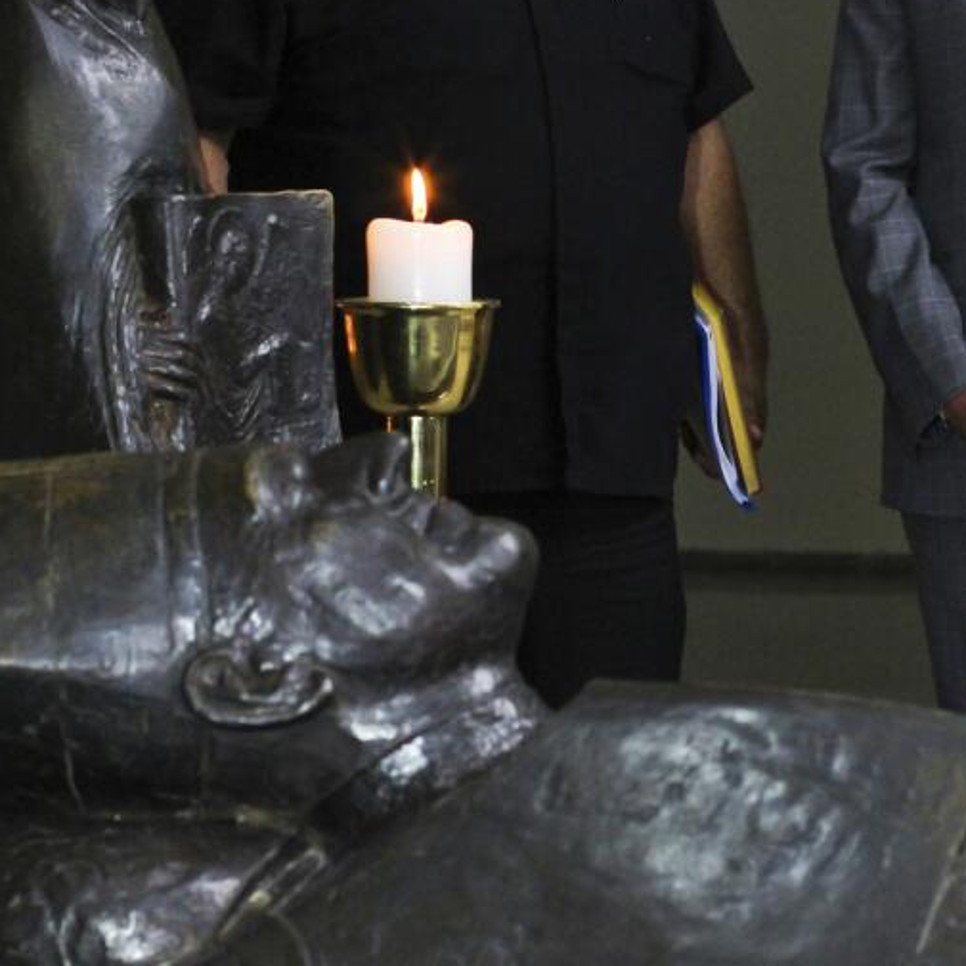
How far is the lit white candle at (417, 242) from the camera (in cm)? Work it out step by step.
Opposite edges: (417, 165), (417, 307)
Actual span ≈ 10.1 cm
Span in pixels = 307 - 165 = 142 px
Focal length ≈ 5830 px
Depth = focal length · actual span / span in pixels = 5830 · 10.1 / 142 = 414.7 cm
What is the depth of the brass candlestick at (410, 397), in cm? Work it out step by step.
Opposite edges: (433, 304), (433, 496)
Actual span ≈ 13.5 cm
Span in pixels = 496 - 304 = 192 px
Depth = focal length · actual span / span in pixels = 5830 · 13.5 / 192 = 409.9 cm
